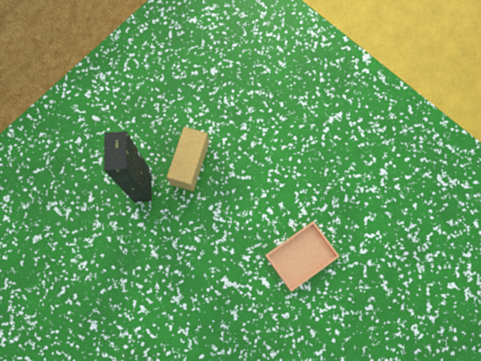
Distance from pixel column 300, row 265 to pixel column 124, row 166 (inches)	11.4
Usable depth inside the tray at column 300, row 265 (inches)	0.3
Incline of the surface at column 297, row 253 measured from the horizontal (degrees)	0
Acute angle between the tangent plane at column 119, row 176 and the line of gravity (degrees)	0
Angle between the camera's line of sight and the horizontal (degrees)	75
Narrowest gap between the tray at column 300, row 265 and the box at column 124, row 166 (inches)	7.2
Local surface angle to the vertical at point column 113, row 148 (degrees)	90
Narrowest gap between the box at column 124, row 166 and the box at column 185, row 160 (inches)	1.1
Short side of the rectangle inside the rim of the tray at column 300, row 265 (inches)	2.2
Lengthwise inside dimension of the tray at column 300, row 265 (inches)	3.1
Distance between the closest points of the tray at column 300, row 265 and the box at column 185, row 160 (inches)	5.5
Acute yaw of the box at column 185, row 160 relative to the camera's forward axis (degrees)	16
